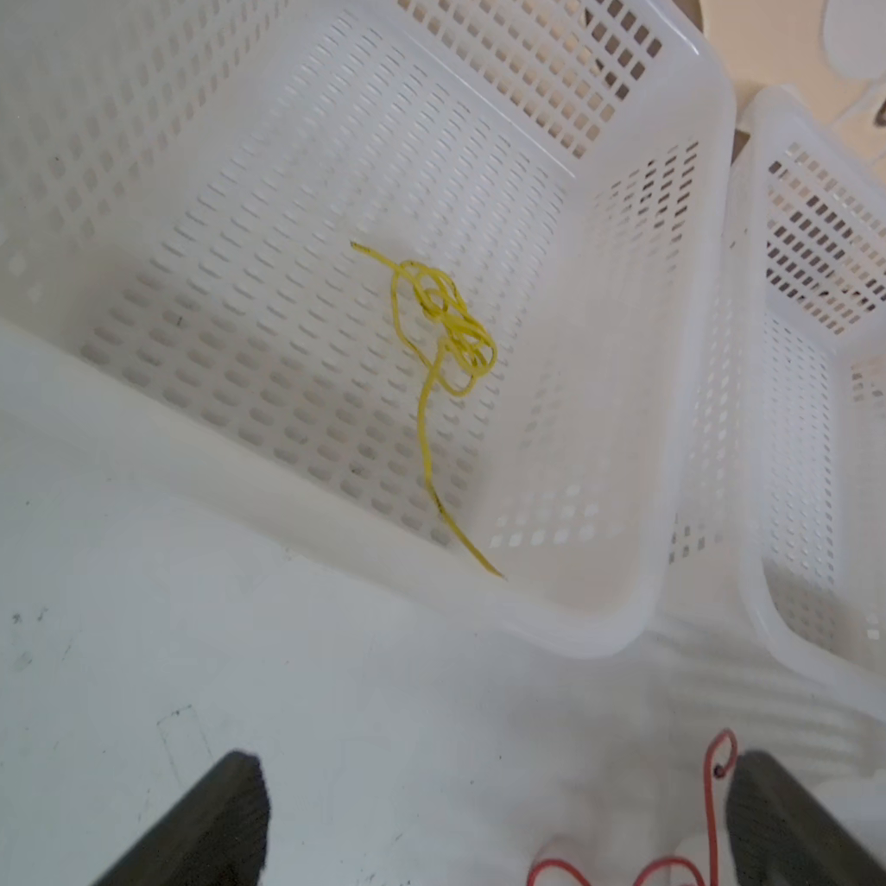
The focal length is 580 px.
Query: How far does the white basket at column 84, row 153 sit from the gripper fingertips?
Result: Around 24.1 centimetres, I'd say.
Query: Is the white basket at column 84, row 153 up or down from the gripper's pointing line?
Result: It's up.
